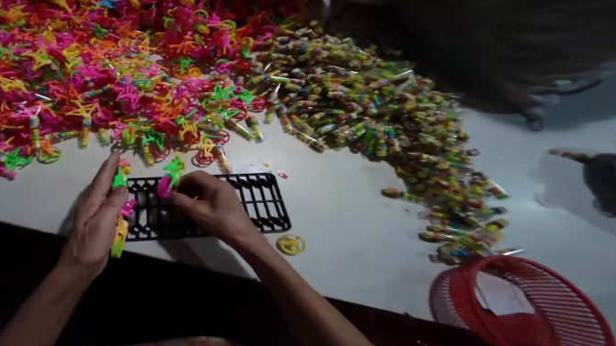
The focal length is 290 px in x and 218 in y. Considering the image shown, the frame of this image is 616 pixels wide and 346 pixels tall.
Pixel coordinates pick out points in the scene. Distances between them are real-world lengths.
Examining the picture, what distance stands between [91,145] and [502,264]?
567 mm

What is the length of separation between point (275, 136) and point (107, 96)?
0.282m

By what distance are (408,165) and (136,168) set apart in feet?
1.346

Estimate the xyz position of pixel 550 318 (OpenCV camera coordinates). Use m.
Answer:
(0.243, 0.214, 0.536)

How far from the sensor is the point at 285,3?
55.3cm

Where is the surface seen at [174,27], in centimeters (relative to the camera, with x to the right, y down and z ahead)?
(-20.6, -33.4, 43.3)

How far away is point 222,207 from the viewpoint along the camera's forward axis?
303 millimetres

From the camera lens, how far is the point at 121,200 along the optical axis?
23.9 centimetres

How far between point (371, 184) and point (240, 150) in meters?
0.204

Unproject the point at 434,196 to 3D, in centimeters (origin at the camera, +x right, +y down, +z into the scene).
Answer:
(15.9, 3.9, 55.8)

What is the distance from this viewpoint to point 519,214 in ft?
2.040

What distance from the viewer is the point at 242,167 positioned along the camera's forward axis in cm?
43.2

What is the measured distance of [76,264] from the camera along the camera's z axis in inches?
7.90

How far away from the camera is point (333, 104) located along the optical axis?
53.0cm

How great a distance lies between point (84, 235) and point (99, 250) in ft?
0.072

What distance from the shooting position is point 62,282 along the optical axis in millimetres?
196

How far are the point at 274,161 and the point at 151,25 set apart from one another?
15.93 inches

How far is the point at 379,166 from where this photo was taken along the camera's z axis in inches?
21.78
